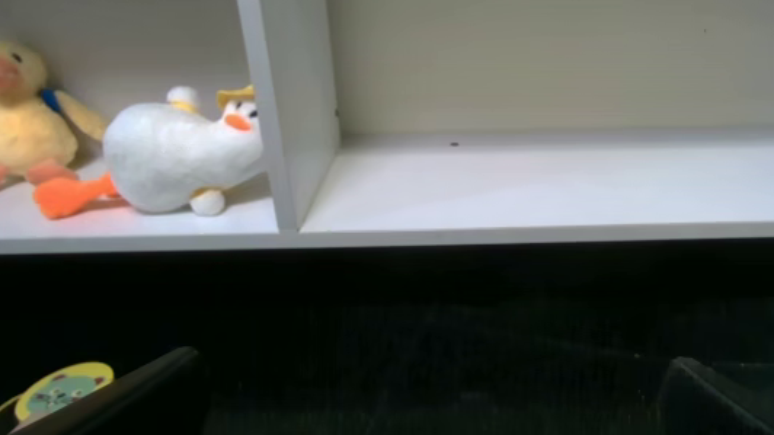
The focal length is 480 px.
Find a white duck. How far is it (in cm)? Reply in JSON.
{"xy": [189, 159], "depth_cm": 32.0}
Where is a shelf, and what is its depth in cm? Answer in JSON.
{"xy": [281, 79], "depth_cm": 29.3}
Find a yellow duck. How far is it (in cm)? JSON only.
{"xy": [13, 108], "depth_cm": 37.9}
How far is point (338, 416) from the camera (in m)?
0.287
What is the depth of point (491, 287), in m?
0.390
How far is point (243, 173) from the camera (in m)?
0.339
